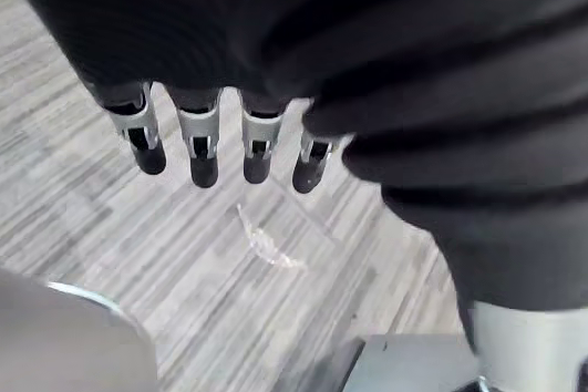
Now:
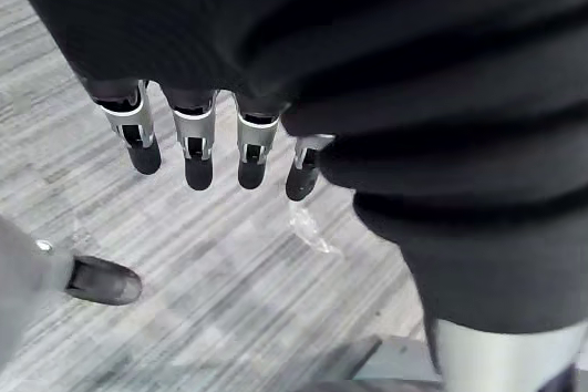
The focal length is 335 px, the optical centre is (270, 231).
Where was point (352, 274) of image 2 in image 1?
[321, 281]
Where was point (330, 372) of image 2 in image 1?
[320, 383]
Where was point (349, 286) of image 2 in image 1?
[320, 294]
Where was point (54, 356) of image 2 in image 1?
out of view
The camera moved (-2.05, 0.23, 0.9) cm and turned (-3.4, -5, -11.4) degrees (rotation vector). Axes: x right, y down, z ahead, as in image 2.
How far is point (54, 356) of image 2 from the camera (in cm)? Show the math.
Match in image 1: out of view, so can't triangulate
Estimated depth ~ 49.3 cm
